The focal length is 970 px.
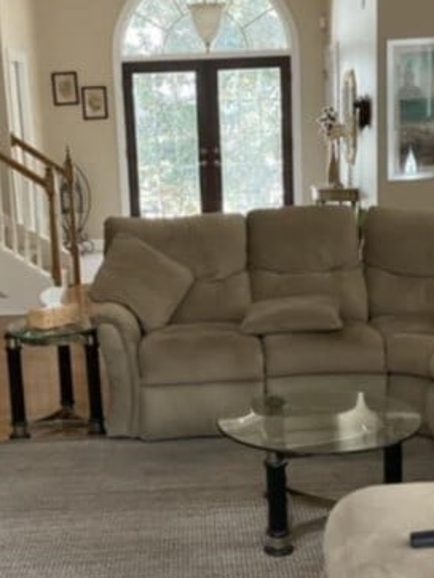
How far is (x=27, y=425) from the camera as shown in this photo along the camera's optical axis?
15.0 ft

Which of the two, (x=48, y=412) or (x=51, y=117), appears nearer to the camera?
(x=48, y=412)

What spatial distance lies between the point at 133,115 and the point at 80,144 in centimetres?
65

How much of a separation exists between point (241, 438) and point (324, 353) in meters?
1.18

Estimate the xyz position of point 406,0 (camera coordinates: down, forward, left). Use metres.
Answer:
(-2.13, 7.24, -1.40)

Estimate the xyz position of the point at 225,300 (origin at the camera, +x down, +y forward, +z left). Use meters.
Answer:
(0.06, 4.76, -0.04)

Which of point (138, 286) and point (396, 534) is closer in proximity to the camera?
point (396, 534)

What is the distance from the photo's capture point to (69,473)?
4.01m

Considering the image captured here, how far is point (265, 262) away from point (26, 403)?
1.45 m

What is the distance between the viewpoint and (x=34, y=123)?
31.8 ft

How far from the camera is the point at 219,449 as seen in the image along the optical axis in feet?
13.9

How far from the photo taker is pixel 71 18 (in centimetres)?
1017

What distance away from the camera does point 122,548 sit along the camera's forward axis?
3.31m

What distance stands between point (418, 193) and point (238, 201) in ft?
11.6

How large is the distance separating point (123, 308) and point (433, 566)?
252 cm

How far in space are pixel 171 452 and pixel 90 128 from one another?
21.9 ft

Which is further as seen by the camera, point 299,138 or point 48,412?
point 299,138

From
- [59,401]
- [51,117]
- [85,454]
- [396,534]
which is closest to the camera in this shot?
[396,534]

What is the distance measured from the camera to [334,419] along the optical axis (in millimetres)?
3403

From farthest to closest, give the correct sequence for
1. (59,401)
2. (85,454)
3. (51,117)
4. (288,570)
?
(51,117) > (59,401) > (85,454) > (288,570)

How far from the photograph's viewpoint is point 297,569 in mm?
3111

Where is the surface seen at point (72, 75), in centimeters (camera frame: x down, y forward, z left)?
(-223, 1026, 152)

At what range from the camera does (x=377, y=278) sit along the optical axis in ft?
16.1
